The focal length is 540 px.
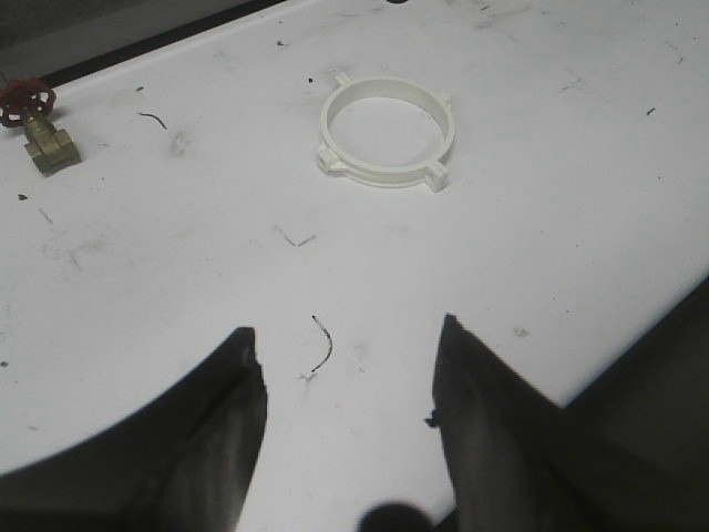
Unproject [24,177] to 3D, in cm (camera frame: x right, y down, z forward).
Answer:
(-27.1, -5.2, 45.0)

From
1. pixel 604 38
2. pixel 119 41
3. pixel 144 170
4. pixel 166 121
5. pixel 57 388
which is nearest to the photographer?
pixel 57 388

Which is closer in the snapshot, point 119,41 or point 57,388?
point 57,388

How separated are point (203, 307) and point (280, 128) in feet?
0.621

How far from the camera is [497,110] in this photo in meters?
0.524

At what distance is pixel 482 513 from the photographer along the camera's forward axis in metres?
0.092

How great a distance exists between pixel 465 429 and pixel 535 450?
2.8cm

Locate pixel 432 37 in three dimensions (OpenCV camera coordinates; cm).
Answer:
(8.3, -21.9, 58.5)

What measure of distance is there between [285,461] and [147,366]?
0.113 meters

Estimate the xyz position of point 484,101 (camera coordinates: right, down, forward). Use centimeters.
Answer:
(12.6, -13.6, 53.1)

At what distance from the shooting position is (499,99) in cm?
53.4

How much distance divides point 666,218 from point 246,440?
0.455 meters

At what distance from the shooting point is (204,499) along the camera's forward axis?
8.0cm

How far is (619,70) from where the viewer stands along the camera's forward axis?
56.6 centimetres

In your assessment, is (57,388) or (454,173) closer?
(57,388)

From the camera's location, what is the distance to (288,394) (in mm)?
359

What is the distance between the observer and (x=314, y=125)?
501 millimetres

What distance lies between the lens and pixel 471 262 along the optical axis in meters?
0.424

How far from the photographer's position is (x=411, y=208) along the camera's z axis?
1.481 ft

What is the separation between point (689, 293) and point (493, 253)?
0.491 ft

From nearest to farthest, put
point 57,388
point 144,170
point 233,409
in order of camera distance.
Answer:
point 233,409 < point 57,388 < point 144,170

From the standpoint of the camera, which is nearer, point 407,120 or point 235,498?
point 235,498

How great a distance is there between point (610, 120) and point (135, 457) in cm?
54.8
